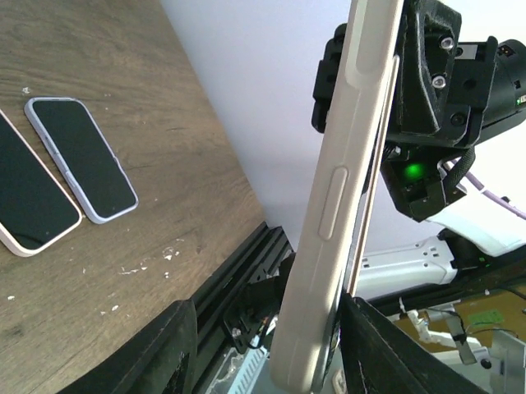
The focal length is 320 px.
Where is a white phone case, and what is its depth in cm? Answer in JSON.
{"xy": [370, 61], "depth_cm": 8.2}
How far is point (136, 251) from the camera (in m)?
0.395
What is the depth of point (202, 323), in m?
0.450
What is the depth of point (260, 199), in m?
0.851
